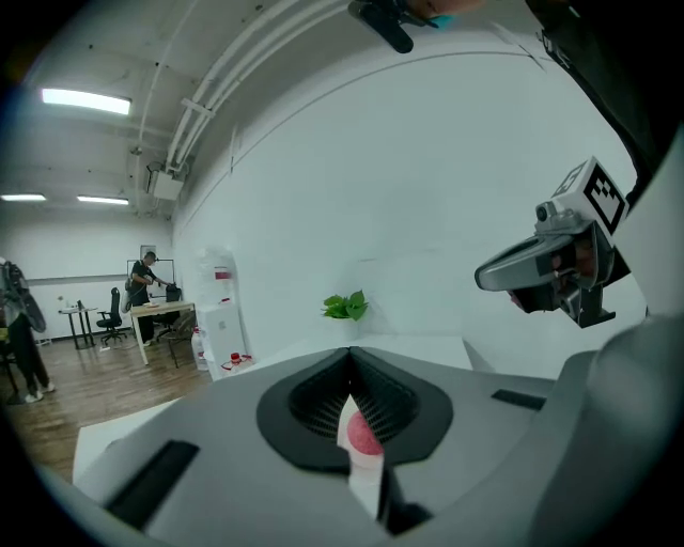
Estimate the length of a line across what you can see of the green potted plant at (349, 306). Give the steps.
Real size: about 16.1 cm
Edge pixels: (326, 306), (367, 306)
Apparent size = 367 - 326 = 41 px
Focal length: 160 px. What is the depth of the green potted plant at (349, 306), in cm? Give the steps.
Distance = focal length * real size / apparent size = 160 * 16.1 / 41 = 62.8 cm
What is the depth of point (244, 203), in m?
1.015
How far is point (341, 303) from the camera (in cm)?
63.4
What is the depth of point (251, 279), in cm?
98.1
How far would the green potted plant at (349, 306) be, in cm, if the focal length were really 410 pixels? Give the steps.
Distance = focal length * real size / apparent size = 410 * 16.1 / 41 = 161.0 cm
